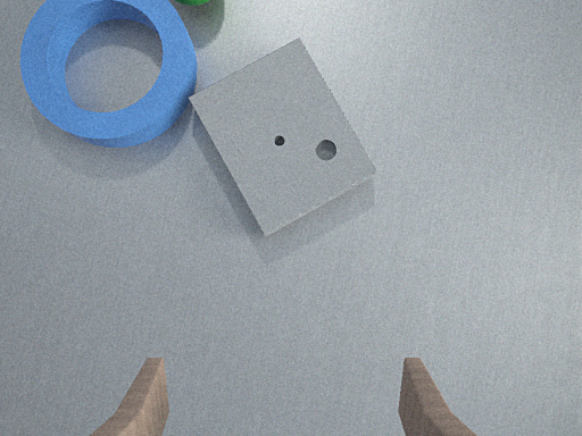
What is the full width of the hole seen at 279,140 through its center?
0.7 centimeters.
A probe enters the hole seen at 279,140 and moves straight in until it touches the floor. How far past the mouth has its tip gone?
0.7 centimeters.
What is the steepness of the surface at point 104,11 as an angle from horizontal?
90°.
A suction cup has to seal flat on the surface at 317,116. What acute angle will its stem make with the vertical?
0°.
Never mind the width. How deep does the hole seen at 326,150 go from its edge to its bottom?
0.6 centimeters.
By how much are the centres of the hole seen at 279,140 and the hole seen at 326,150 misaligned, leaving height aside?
3.0 centimeters.
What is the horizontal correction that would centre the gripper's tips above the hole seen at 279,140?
11.1 centimeters.
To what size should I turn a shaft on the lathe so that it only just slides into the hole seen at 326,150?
1.4 centimeters.
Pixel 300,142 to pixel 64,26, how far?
17.7 centimeters.
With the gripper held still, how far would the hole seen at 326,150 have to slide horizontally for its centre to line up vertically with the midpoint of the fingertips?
10.7 centimeters.
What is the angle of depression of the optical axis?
85°.
